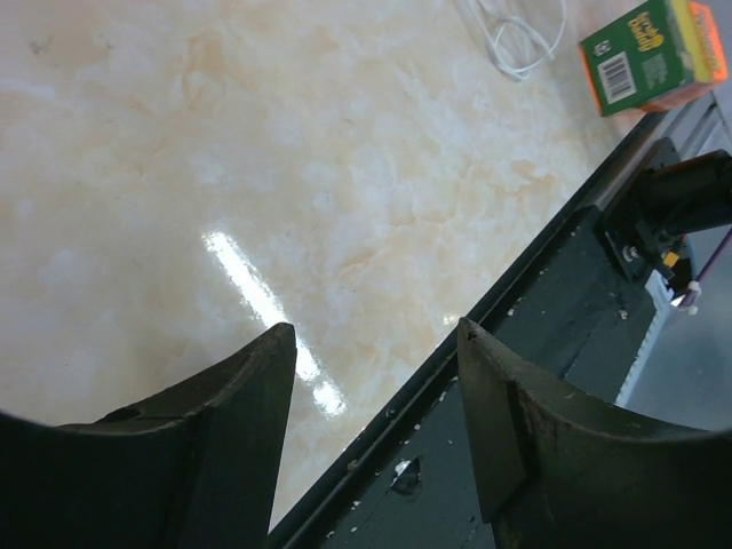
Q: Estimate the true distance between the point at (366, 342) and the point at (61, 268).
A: It's about 0.128m.
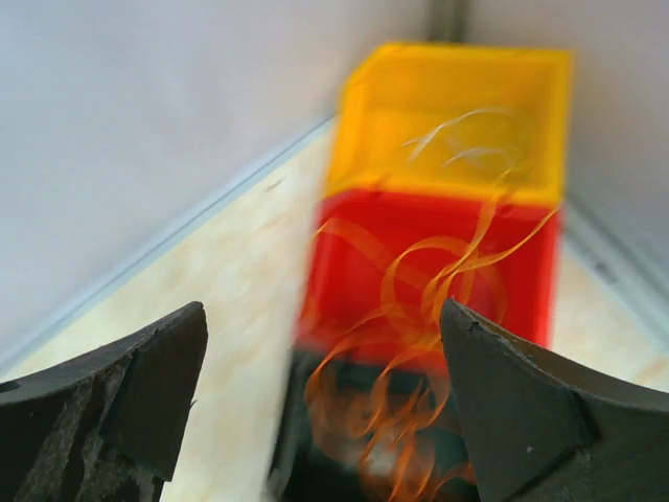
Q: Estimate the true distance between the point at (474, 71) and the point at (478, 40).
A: It's about 0.085m.
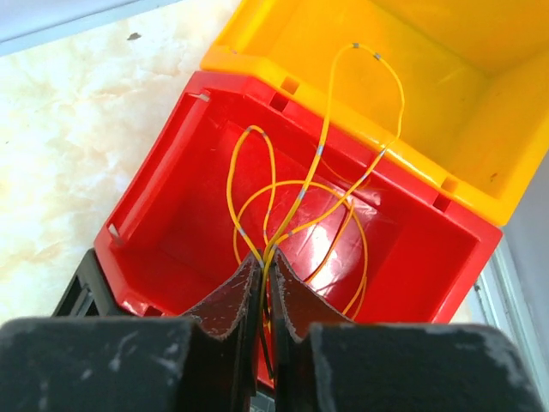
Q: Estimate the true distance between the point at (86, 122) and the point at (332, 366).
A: It's about 0.243m.
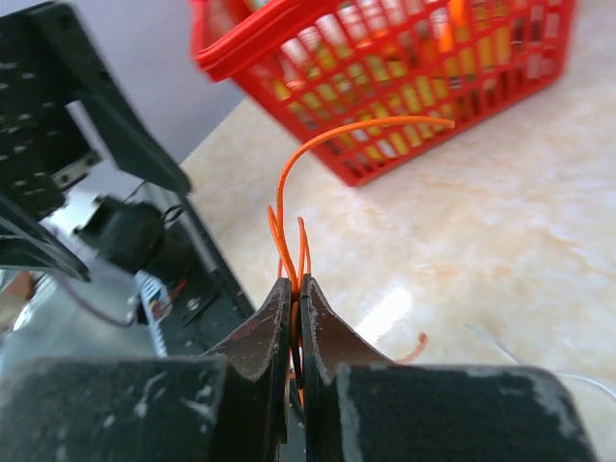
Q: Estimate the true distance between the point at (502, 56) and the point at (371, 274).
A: It's about 0.240m.
